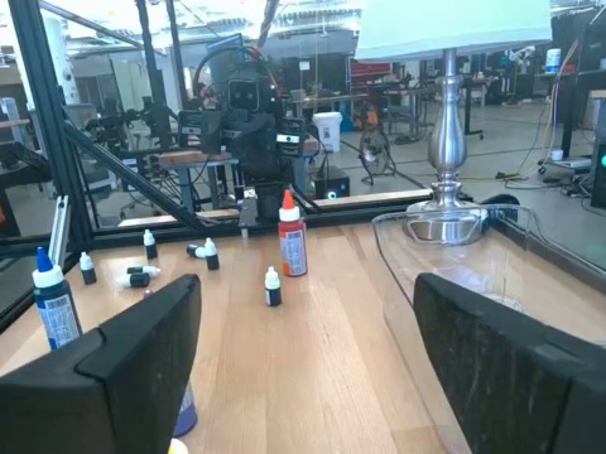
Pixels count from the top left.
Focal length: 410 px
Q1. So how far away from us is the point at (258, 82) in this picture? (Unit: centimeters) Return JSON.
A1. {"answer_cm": 56.7}

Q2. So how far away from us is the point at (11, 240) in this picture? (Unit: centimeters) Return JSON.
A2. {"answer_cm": 70.6}

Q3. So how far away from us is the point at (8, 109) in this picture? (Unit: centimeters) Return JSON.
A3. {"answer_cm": 357.9}

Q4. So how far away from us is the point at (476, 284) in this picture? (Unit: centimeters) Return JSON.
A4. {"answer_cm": 50.7}

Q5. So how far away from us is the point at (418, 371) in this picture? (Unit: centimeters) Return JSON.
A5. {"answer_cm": 36.5}

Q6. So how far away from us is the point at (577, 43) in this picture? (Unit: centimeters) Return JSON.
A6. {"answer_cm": 345.9}

